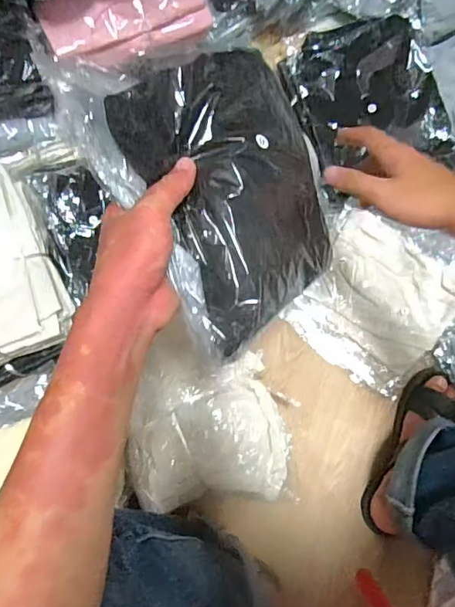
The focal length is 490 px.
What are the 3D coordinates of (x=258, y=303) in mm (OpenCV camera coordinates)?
(25, 0, 387)

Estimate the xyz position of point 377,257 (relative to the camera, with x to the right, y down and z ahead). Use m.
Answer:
(0.238, -0.072, 0.770)

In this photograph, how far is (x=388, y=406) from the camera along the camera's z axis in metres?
0.766

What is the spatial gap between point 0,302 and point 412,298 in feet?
2.002

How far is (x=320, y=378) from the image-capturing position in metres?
0.795

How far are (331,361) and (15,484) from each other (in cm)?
59.3

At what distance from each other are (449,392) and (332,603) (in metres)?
0.363

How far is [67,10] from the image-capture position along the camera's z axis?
2.163 feet

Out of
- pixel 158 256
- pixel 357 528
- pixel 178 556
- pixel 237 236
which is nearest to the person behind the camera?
pixel 158 256

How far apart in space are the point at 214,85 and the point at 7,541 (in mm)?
345

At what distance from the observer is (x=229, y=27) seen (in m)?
0.830

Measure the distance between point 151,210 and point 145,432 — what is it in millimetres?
427

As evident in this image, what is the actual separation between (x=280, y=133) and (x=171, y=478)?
468 mm

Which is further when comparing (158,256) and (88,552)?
(158,256)

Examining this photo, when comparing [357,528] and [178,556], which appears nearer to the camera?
[178,556]

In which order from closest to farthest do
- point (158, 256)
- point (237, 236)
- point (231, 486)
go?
point (158, 256)
point (237, 236)
point (231, 486)

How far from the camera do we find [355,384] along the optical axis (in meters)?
0.787

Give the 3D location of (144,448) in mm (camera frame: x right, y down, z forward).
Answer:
(-117, 203, 679)

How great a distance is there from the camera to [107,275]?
1.079 feet

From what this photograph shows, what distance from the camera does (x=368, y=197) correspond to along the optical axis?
0.439 m

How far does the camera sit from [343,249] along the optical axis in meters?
0.792

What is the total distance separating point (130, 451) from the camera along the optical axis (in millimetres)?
703

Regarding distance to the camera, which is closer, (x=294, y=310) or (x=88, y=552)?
(x=88, y=552)
